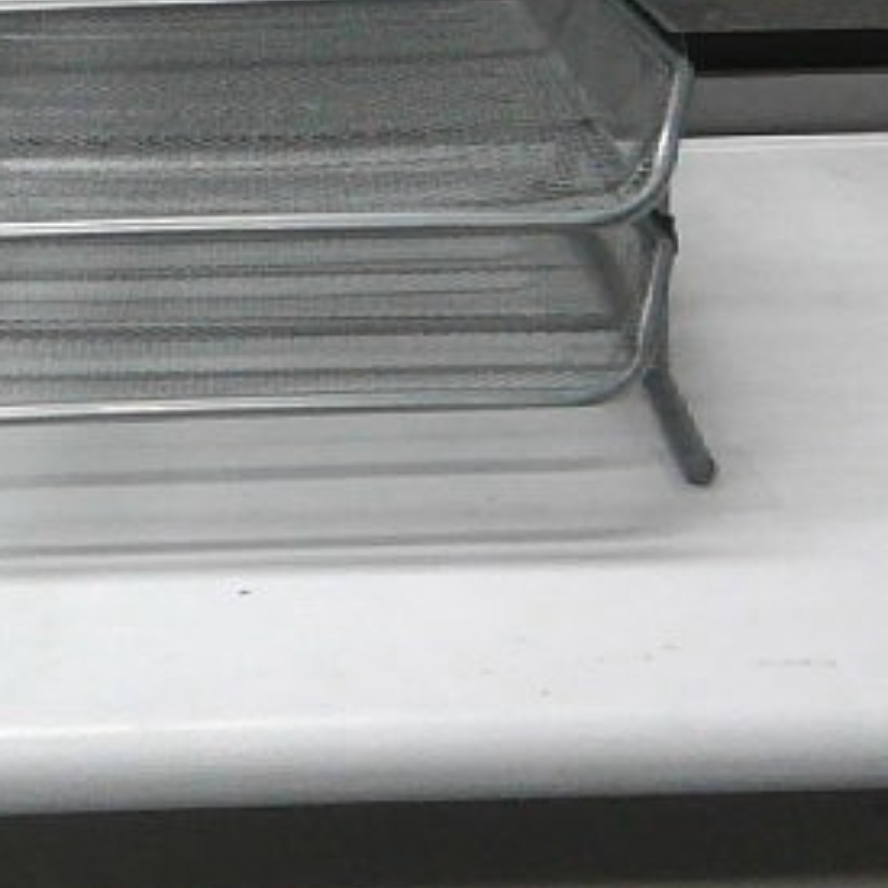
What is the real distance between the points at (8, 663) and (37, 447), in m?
0.125
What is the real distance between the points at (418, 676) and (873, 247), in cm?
37.5
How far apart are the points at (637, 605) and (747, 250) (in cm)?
29.3
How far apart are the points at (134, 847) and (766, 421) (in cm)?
27.9
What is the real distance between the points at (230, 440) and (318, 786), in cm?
16.5
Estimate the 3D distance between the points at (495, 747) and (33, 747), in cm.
11.3
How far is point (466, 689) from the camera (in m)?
0.404
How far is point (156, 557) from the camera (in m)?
0.467
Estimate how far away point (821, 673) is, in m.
0.408
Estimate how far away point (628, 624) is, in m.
0.428
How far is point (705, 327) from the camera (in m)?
0.609
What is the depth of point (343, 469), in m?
0.514
